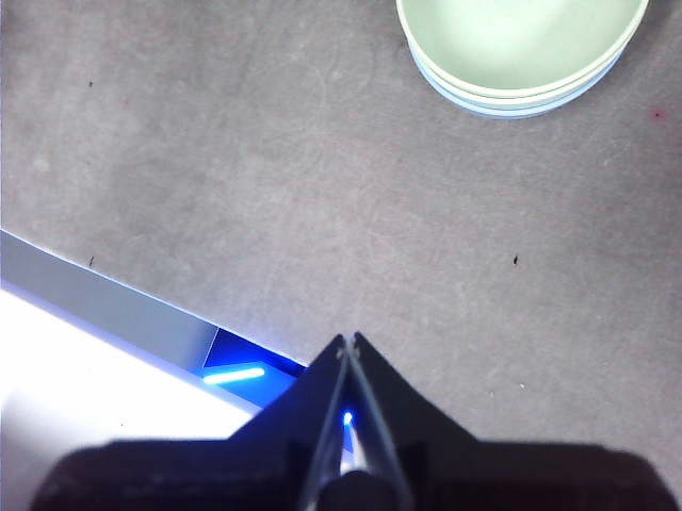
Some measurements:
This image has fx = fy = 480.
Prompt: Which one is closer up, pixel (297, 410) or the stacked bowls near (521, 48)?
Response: pixel (297, 410)

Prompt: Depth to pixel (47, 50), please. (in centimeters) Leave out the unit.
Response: 44.3

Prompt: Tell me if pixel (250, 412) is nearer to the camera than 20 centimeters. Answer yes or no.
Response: No

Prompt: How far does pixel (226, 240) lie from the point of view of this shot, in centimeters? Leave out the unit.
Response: 39.0

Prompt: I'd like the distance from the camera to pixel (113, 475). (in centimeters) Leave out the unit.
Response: 5.3

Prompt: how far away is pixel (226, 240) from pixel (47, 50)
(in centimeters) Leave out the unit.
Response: 25.7

